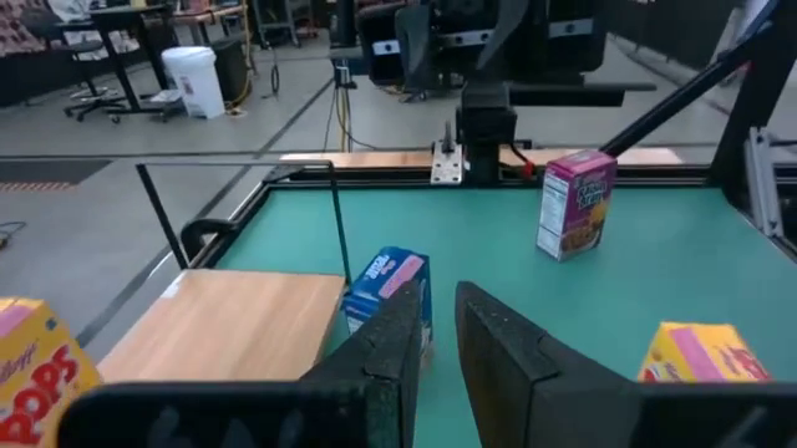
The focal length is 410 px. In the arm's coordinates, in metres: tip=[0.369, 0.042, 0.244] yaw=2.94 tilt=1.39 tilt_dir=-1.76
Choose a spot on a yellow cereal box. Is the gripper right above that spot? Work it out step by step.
Yellow cereal box: at (47, 372)
Where the gripper would land: below the picture
Error right in the picture ≈ -0.242 m
Error up in the picture ≈ 0.085 m
Picture right, in the arm's axes = (cos(yaw), sin(yaw)) = (cos(2.94), sin(2.94)) = (-0.980, 0.200)
Picture up, in the arm's axes = (-sin(yaw), cos(yaw)) = (-0.200, -0.980)
Move = error right × picture right + error up × picture up = -0.242 × (-0.980, 0.200) + 0.085 × (-0.200, -0.980) = (0.220, -0.132) m
Goal = tip + move = (0.369, 0.042) + (0.220, -0.132) = (0.589, -0.090) m
Distance to move = √(0.220² + (-0.132)²) = 0.257 m
Lined up (within 0.02 m)? 0.257 ≥ 0.02, so no
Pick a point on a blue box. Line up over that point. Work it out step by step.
Blue box: at (396, 266)
Where the gripper would land: below the picture
Error right in the picture ≈ -0.023 m
Error up in the picture ≈ 0.173 m
Picture right, in the arm's axes = (cos(yaw), sin(yaw)) = (cos(2.94), sin(2.94)) = (-0.980, 0.200)
Picture up, in the arm's axes = (-sin(yaw), cos(yaw)) = (-0.200, -0.980)
Move = error right × picture right + error up × picture up = -0.023 × (-0.980, 0.200) + 0.173 × (-0.200, -0.980) = (-0.012, -0.174) m
Goal = tip + move = (0.369, 0.042) + (-0.012, -0.174) = (0.357, -0.132) m
Distance to move = √((-0.012)² + (-0.174)²) = 0.174 m
Already lined up (within 0.02 m)? 0.174 ≥ 0.02, so no
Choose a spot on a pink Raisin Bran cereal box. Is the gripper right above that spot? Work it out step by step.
Pink Raisin Bran cereal box: at (579, 174)
Where the gripper would land: below the picture
Error right in the picture ≈ 0.178 m
Error up in the picture ≈ 0.330 m
Picture right, in the arm's axes = (cos(yaw), sin(yaw)) = (cos(2.94), sin(2.94)) = (-0.980, 0.200)
Picture up, in the arm's axes = (-sin(yaw), cos(yaw)) = (-0.200, -0.980)
Move = error right × picture right + error up × picture up = 0.178 × (-0.980, 0.200) + 0.330 × (-0.200, -0.980) = (-0.240, -0.288) m
Goal = tip + move = (0.369, 0.042) + (-0.240, -0.288) = (0.129, -0.246) m
Distance to move = √((-0.240)² + (-0.288)²) = 0.375 m
Lined up (within 0.02 m)? 0.375 ≥ 0.02, so no
